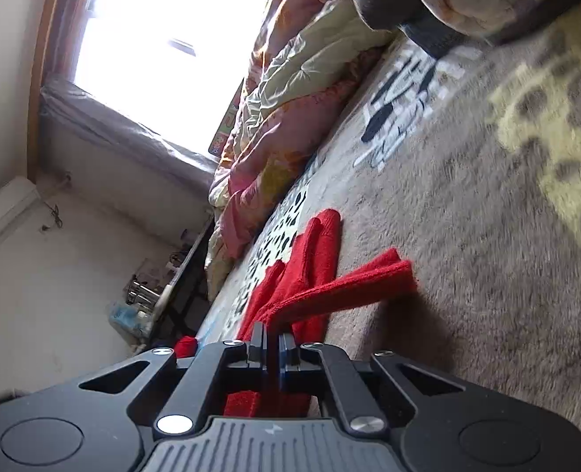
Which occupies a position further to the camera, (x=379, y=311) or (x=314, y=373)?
(x=379, y=311)

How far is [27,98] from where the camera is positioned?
1.687m

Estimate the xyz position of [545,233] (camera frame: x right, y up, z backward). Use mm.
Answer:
(92, 2, -92)

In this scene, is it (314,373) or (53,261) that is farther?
(53,261)

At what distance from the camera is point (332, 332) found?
8.56 inches

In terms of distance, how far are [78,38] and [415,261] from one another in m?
2.525

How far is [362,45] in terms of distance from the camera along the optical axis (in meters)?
0.572

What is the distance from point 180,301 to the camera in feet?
6.777

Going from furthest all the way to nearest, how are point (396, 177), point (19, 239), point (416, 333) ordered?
point (19, 239)
point (396, 177)
point (416, 333)

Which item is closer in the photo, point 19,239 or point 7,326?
point 7,326

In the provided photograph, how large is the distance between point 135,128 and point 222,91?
1.959 feet

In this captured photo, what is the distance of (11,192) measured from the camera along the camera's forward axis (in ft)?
6.066

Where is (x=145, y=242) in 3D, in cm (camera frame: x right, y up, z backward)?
(-115.2, -4.4, -242.6)

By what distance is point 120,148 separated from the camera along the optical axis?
1934 millimetres

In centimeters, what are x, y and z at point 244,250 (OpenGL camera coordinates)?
(-15.0, -4.8, -106.3)

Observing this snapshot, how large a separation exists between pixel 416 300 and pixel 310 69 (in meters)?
0.632

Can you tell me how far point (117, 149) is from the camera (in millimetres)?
1952

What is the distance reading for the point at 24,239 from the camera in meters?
1.859

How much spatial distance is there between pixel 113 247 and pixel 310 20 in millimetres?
2175

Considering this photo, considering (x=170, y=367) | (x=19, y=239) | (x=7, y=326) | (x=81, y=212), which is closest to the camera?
(x=170, y=367)

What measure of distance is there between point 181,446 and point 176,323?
173.3 cm

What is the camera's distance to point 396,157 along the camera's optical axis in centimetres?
27.8

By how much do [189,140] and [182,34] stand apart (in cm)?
69.4
